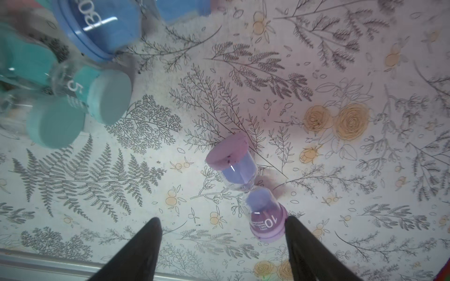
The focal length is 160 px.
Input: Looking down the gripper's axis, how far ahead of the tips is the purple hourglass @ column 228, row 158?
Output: 50 millimeters
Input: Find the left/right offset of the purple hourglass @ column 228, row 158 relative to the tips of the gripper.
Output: Right: 5 millimeters
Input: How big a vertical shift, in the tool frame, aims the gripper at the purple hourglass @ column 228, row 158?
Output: Up: 13 millimeters
